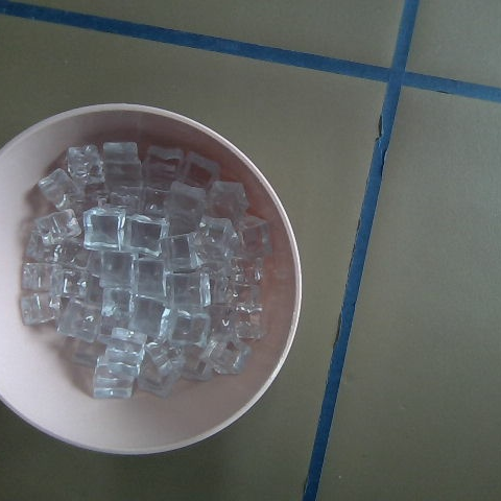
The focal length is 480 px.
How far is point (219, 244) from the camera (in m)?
0.312
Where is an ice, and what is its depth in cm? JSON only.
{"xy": [55, 227], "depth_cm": 31.4}
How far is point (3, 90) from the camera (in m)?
0.358
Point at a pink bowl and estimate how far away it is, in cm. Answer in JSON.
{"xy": [23, 362], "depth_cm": 30.9}
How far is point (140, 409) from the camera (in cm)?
32.0
